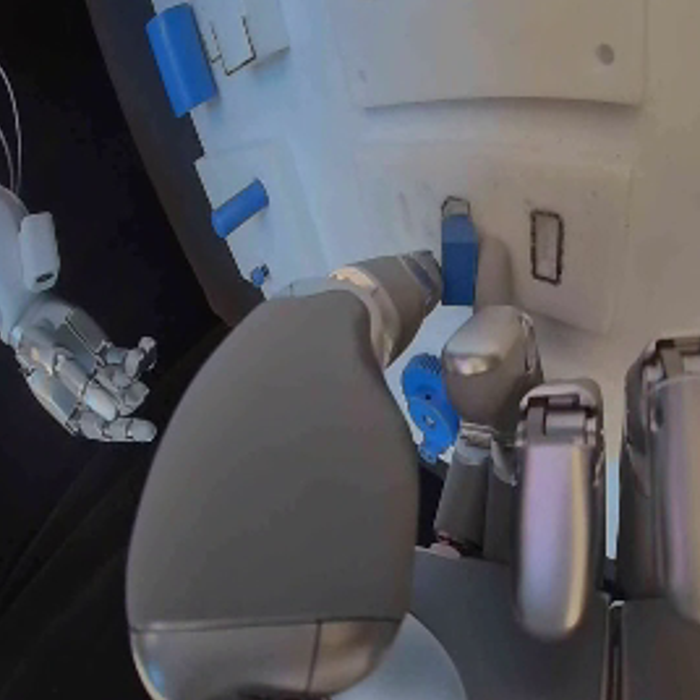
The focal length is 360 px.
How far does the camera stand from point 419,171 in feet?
0.457

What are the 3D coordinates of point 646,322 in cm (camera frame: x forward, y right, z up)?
(10.1, 10.7, 0.8)

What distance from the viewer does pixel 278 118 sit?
0.200 metres

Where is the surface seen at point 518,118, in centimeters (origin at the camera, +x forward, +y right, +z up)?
(10.1, 5.4, 6.3)

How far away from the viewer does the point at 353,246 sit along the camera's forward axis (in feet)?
0.713

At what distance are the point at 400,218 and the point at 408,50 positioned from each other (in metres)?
0.064

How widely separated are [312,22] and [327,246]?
11.9cm

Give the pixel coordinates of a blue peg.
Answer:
[458,262]

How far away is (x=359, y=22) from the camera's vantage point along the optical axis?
117 millimetres

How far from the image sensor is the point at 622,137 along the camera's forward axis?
0.254 feet

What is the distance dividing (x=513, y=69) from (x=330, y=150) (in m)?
0.112

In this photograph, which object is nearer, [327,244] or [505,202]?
[505,202]

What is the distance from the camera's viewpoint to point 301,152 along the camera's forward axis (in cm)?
20.1

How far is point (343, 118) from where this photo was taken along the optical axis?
162 mm

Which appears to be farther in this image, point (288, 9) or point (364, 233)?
point (364, 233)

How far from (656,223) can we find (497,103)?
63 mm

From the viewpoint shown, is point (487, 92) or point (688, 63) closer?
point (688, 63)

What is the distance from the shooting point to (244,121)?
22.9cm
